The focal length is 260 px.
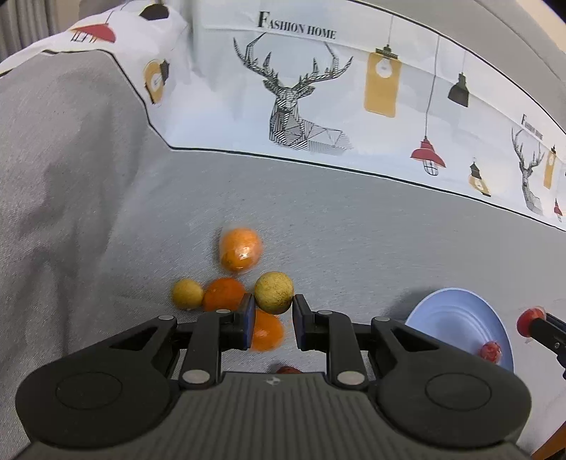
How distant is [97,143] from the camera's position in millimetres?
191

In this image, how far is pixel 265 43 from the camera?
13.06 inches

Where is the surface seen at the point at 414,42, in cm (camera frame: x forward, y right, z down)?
(31.7, 24.2, -33.8)

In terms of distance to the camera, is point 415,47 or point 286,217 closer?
point 286,217

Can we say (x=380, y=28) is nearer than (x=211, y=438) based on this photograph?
No

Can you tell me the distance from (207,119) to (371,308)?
0.330 m

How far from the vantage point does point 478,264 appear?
0.973ft

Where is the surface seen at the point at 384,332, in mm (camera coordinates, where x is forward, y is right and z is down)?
(84, 39, 34)

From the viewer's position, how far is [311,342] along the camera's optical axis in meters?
0.099

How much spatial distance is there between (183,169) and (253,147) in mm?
100

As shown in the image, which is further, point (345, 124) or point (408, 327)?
point (345, 124)

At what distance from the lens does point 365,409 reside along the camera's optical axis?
0.157ft

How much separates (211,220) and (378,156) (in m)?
0.273

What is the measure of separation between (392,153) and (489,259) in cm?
23.3

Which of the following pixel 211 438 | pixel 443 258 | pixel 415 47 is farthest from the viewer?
pixel 415 47

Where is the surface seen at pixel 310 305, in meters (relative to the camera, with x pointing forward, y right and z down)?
(0.237, 0.032, 0.064)

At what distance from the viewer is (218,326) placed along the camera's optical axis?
3.56 inches

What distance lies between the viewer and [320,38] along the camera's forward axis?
0.330m

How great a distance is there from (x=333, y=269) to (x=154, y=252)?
179 millimetres

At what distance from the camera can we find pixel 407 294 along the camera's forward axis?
0.846 feet

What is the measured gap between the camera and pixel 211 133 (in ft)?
1.114

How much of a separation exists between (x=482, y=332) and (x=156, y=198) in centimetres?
41.7

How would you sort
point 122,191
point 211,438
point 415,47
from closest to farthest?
point 211,438, point 122,191, point 415,47
